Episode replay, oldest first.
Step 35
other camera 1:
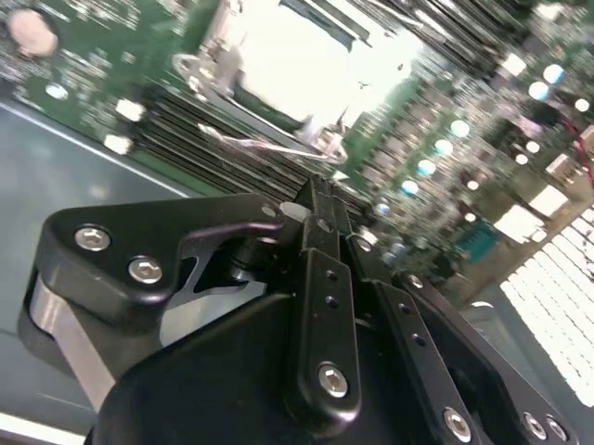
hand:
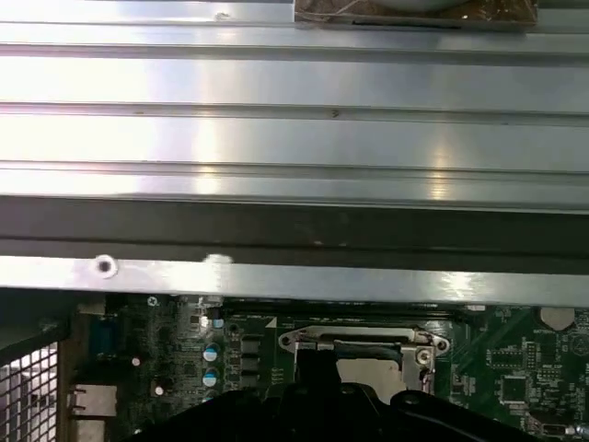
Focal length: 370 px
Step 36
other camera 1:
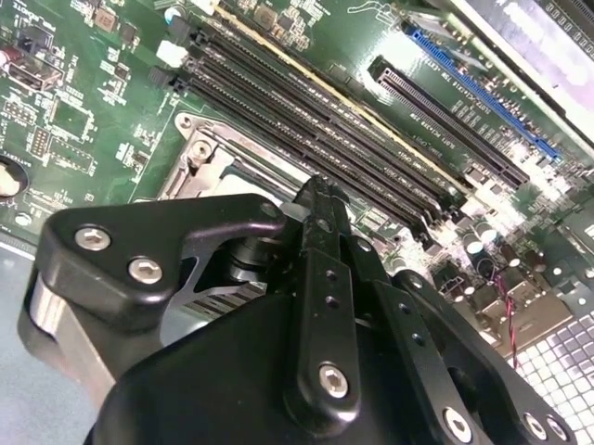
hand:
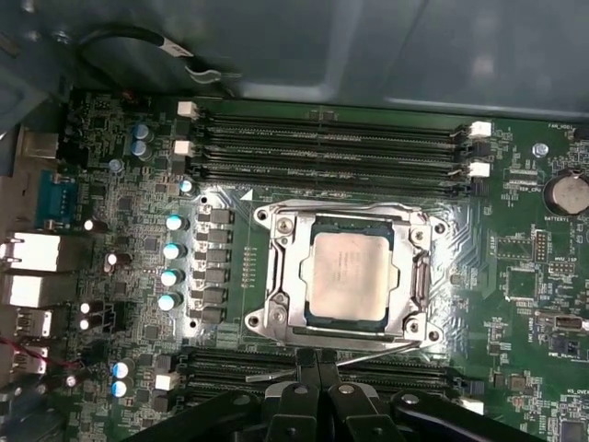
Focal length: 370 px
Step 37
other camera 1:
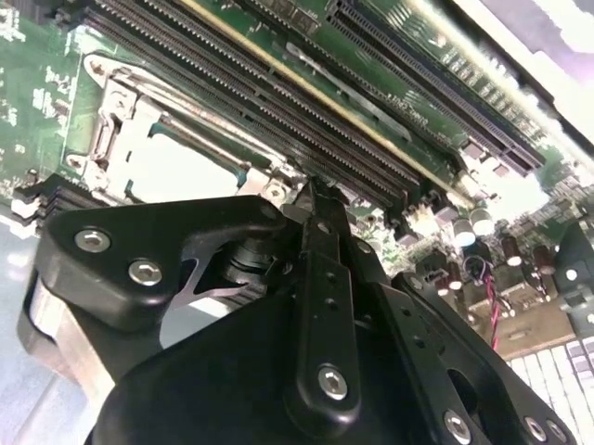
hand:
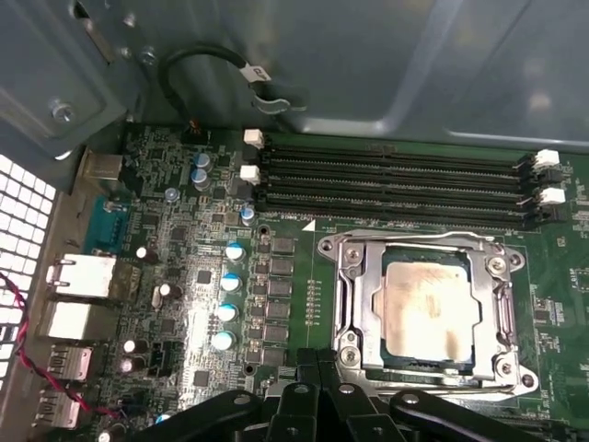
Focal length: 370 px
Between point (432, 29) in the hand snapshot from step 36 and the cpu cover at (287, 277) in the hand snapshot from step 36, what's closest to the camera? Point (432, 29) in the hand snapshot from step 36
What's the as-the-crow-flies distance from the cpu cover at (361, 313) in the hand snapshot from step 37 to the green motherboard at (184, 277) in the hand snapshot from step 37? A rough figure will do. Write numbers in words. Three inches
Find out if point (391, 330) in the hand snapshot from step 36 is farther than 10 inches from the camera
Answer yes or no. No
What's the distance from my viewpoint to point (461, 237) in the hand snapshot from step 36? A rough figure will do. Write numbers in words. Eight inches
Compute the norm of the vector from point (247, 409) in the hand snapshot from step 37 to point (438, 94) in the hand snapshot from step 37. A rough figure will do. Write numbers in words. Six inches
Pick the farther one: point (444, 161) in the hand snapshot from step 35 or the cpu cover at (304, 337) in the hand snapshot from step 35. Point (444, 161) in the hand snapshot from step 35
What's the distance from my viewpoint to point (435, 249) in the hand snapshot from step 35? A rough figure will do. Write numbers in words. Three inches
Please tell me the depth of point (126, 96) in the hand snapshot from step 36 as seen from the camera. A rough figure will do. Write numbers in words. Seven inches
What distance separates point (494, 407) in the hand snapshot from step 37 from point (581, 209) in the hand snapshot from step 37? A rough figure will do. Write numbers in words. Four inches
